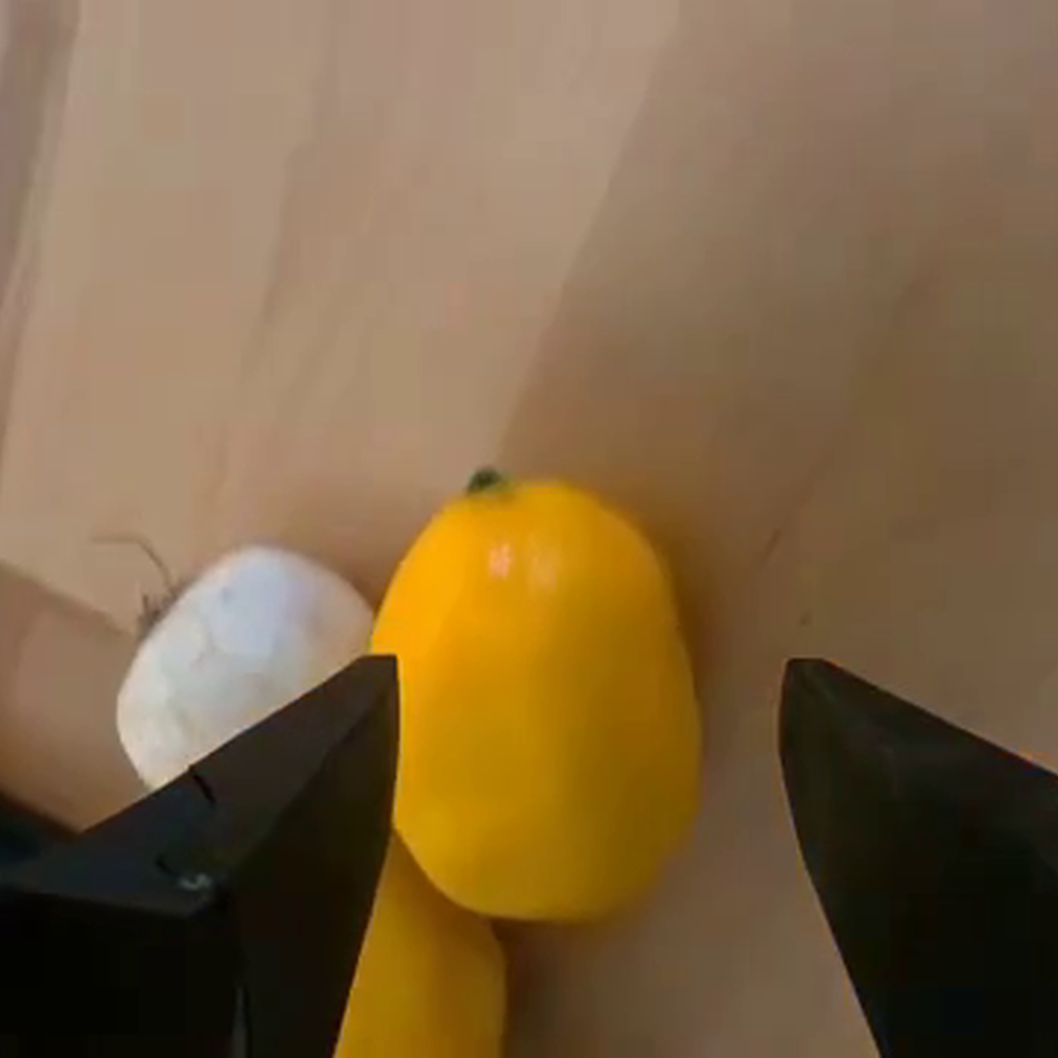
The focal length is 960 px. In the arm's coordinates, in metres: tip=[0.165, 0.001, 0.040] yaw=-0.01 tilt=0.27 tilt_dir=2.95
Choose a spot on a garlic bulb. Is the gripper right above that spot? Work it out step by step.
Garlic bulb: at (242, 662)
Where the gripper would land: (600, 614)
Gap right in the picture ~ -0.059 m
Gap up in the picture ~ -0.016 m
Picture right, in the arm's axes = (cos(yaw), sin(yaw)) = (cos(-0.01), sin(-0.01)) = (1.000, -0.010)
Picture up, in the arm's axes = (-sin(yaw), cos(yaw)) = (0.010, 1.000)
Move = gap right * picture right + gap up * picture up = -0.059 * (1.000, -0.010) + (-0.016) * (0.010, 1.000) = (-0.059, -0.015) m
Target = tip + move = (0.165, 0.001) + (-0.059, -0.015) = (0.106, -0.014) m
Distance to move = sqrt((-0.059)**2 + (-0.015)**2) = 0.061 m
Lined up (within 0.02 m)? 0.061 >= 0.02, so no
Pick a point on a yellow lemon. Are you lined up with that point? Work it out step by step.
Yellow lemon: at (536, 700)
Where the gripper would land: (600, 614)
Gap right in the picture ~ -0.008 m
Gap up in the picture ~ -0.011 m
Picture right, in the arm's axes = (cos(yaw), sin(yaw)) = (cos(-0.01), sin(-0.01)) = (1.000, -0.010)
Picture up, in the arm's axes = (-sin(yaw), cos(yaw)) = (0.010, 1.000)
Move = gap right * picture right + gap up * picture up = -0.008 * (1.000, -0.010) + (-0.011) * (0.010, 1.000) = (-0.008, -0.011) m
Target = tip + move = (0.165, 0.001) + (-0.008, -0.011) = (0.157, -0.010) m
Distance to move = sqrt((-0.008)**2 + (-0.011)**2) = 0.014 m
Lined up (within 0.02 m)? 0.014 < 0.02, so yes
